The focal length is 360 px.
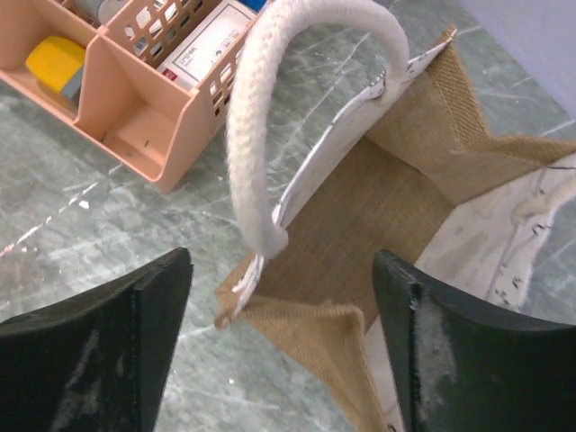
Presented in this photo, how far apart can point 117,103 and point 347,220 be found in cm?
23.3

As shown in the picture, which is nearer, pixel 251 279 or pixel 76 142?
pixel 251 279

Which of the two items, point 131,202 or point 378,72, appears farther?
point 378,72

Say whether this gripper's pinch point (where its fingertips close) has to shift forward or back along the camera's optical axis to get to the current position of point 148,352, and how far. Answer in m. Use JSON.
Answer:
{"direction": "back", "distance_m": 0.045}

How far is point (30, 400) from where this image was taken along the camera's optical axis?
0.060m

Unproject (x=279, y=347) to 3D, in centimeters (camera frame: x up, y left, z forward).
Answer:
(-11.6, 1.3, 30.4)

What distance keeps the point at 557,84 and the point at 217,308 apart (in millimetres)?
432

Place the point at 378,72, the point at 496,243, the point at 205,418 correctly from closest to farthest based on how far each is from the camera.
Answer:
the point at 496,243 → the point at 205,418 → the point at 378,72

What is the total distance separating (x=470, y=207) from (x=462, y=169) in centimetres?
7.1

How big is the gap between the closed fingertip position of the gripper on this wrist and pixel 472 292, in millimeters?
146

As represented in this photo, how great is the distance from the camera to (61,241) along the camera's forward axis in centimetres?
30.4

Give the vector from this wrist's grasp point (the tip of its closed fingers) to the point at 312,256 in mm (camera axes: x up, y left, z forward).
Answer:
(-23, -20, 180)

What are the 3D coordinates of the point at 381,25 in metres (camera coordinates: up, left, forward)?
(0.073, -0.034, 0.137)

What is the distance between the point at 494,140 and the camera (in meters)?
0.209

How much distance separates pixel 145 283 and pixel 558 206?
21.6 cm

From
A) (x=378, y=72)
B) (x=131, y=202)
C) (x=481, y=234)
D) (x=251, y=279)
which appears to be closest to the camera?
(x=251, y=279)

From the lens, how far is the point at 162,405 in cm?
29.0

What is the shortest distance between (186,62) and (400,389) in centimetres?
29.7

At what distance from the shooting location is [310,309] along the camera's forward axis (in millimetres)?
175

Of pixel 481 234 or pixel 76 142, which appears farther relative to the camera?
pixel 76 142

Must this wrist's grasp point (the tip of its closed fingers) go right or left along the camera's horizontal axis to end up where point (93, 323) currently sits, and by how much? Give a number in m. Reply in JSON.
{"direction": "left", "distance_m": 0.040}

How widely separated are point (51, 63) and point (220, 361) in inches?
11.09

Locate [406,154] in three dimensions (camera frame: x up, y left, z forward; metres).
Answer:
(0.050, -0.094, 0.297)

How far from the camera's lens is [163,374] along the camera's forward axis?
0.117 meters

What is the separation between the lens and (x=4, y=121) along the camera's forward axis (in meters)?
0.317

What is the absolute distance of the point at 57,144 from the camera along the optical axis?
0.319 meters

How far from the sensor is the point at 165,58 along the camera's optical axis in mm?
326
